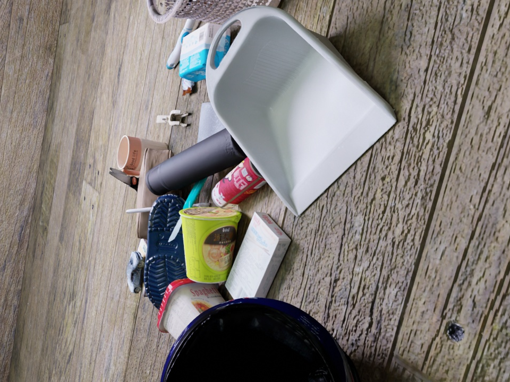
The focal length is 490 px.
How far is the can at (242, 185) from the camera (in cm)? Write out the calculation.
Edges: (213, 203), (257, 170)
True span ≈ 9.5 cm
Span in the image = sqrt((257 - 213)^2 + (203 - 170)^2) = 55 px
Distance from the camera = focal length * true span / span in the image = 490 * 9.5 / 55 = 84.6 cm
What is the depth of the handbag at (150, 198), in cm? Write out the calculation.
Edges: (164, 149), (138, 238)
True span ≈ 20.9 cm
Span in the image = sqrt((164 - 138)^2 + (238 - 149)^2) = 93 px
Distance from the camera = focal length * true span / span in the image = 490 * 20.9 / 93 = 110.1 cm
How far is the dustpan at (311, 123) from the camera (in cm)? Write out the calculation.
Edges: (221, 26), (352, 165)
True span ≈ 27.8 cm
Span in the image = sqrt((352 - 221)^2 + (165 - 26)^2) = 191 px
Distance from the camera = focal length * true span / span in the image = 490 * 27.8 / 191 = 71.3 cm
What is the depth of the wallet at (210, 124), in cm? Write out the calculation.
Edges: (203, 102), (203, 139)
True span ≈ 7.6 cm
Span in the image = 139 - 102 = 37 px
Distance from the camera = focal length * true span / span in the image = 490 * 7.6 / 37 = 100.6 cm
